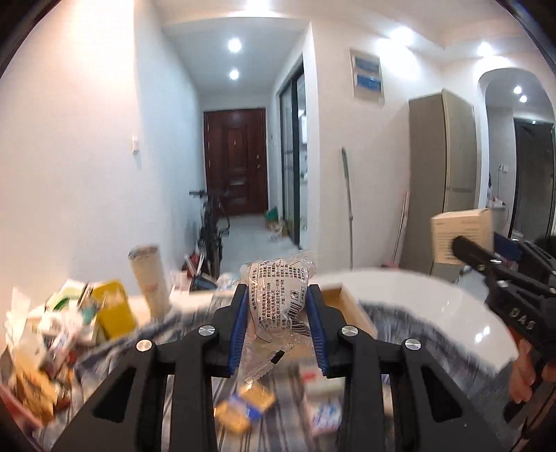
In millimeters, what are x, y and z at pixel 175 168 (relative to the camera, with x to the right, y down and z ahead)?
(-1048, -681, 1935)

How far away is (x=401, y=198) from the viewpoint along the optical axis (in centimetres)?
173.3

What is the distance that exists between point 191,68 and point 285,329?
122.44 inches

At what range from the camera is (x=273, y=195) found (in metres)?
3.831

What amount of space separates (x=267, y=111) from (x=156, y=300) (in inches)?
159.72

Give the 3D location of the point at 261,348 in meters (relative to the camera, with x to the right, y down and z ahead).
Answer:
(-0.009, 0.067, 0.112)

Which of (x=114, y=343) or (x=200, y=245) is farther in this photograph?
(x=200, y=245)

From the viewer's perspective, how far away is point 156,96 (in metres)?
1.235

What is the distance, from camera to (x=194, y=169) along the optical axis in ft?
9.615

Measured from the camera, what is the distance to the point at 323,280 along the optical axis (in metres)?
0.623

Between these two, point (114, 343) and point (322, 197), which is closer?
point (114, 343)

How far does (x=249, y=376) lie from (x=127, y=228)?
1.190m

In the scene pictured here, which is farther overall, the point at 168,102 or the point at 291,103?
the point at 291,103

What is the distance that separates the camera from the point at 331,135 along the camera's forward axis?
1.460 meters

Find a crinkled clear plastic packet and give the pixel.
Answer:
(278,295)

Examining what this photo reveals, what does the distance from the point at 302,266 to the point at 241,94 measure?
14.048 ft

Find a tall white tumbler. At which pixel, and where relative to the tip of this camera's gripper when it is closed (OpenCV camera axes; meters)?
(149, 278), offset (-0.299, 0.067, 0.295)

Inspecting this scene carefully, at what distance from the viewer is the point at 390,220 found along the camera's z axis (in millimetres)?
1772

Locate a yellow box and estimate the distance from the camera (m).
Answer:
(112, 309), 0.346 m

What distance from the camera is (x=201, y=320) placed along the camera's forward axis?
0.417 m

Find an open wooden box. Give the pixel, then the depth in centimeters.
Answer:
[351, 306], 42.9 centimeters
